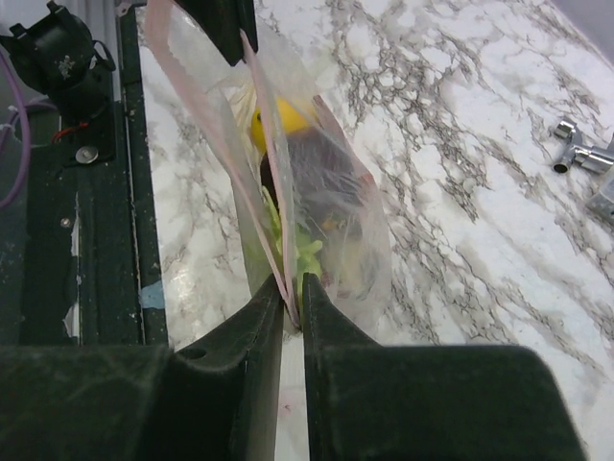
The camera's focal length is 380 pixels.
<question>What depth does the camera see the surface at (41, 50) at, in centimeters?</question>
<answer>It's about 41.1 centimeters away.</answer>
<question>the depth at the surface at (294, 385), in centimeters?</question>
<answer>It's 37.7 centimeters away.</answer>
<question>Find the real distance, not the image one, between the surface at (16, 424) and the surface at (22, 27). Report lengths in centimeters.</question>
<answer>51.7 centimeters</answer>
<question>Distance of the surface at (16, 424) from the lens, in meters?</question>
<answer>That's 0.030 meters.</answer>
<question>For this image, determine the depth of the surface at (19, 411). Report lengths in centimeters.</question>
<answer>Estimated at 3.1 centimeters.</answer>
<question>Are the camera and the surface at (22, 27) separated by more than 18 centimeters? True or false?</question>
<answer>True.</answer>
